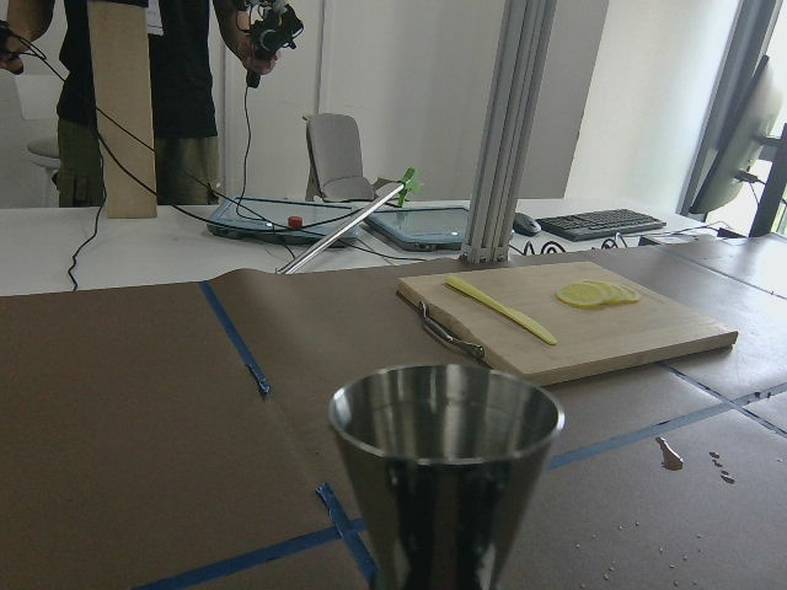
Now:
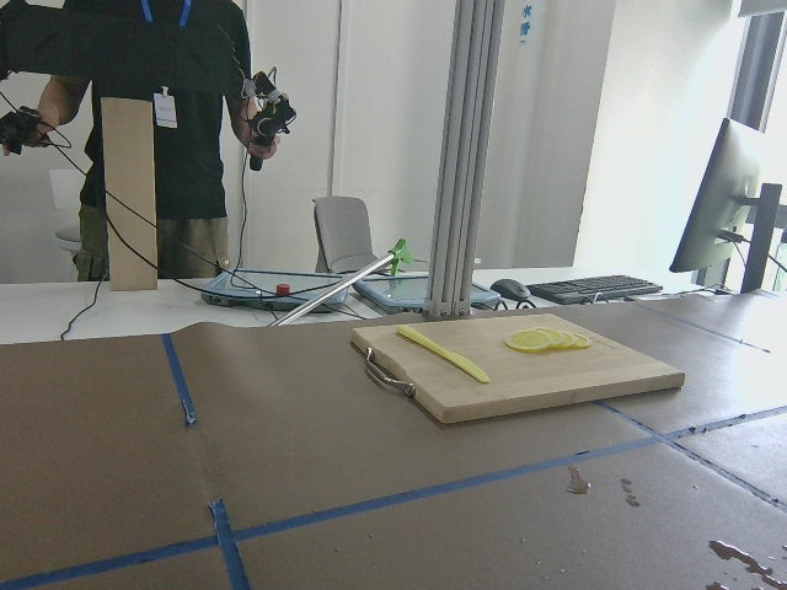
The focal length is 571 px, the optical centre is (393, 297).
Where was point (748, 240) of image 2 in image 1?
[762, 181]
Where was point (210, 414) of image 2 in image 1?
[282, 380]
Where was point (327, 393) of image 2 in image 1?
[393, 354]
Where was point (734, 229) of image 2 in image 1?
[748, 168]
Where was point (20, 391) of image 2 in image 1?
[69, 353]
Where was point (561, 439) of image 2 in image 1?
[638, 406]
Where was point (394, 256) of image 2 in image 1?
[403, 186]
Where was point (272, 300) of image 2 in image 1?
[285, 234]
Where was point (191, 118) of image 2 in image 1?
[179, 25]
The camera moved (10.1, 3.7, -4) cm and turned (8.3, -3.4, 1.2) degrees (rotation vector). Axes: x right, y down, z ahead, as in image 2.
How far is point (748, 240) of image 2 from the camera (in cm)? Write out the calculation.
In image 1: (762, 181)
Lens distortion: small
Corrected for the turn = (762, 181) rotated by (-8.3, 3.4, -1.2) degrees = (802, 254)
Parallax in x = 802 - 748 = 54 px
Pixels from centre = 802 - 393 = 409 px
Depth = (focal length * move right - pixels from centre * move ahead) / parallax = (571 * 10.1 - 409 * (-4)) / 54 = (5767.1 - (-1636)) / 54 = 7403.1 / 54 = 137.1 cm
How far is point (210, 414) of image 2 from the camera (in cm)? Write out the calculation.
In image 1: (282, 380)
Lens distortion: small
Corrected for the turn = (282, 380) rotated by (-8.3, 3.4, -1.2) degrees = (317, 468)
Parallax in x = 317 - 210 = 107 px
Pixels from centre = 317 - 393 = -76 px
Depth = (focal length * move right - pixels from centre * move ahead) / parallax = (571 * 10.1 - (-76) * (-4)) / 107 = (5767.1 - 304) / 107 = 5463.1 / 107 = 51.1 cm
